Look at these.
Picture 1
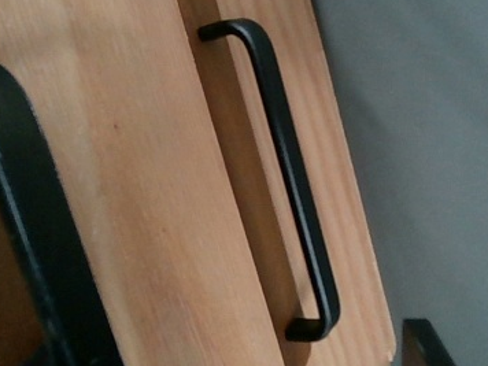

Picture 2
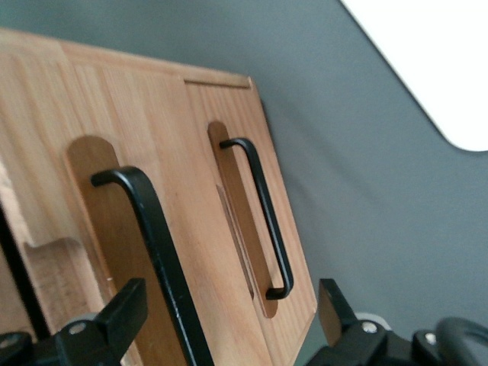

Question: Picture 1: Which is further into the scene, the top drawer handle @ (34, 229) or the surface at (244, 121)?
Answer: I think the surface at (244, 121).

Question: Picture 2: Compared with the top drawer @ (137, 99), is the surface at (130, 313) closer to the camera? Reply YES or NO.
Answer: YES

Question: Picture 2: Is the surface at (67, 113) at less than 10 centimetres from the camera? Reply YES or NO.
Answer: NO

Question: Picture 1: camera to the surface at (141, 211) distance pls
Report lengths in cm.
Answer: It's roughly 18.2 centimetres from the lens.

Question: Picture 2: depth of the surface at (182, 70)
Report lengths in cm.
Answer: Somewhere near 24.9 centimetres.

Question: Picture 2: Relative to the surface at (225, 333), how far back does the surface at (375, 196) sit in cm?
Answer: Estimated 14.6 centimetres.

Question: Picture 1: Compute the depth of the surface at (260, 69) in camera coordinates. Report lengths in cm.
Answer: 22.5 centimetres or so.

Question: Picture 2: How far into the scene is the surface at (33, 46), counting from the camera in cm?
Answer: Roughly 14.6 centimetres from the viewpoint.

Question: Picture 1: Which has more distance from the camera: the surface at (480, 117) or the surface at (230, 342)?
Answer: My answer is the surface at (480, 117).

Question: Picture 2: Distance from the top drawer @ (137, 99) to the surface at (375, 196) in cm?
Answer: About 29.7 centimetres.

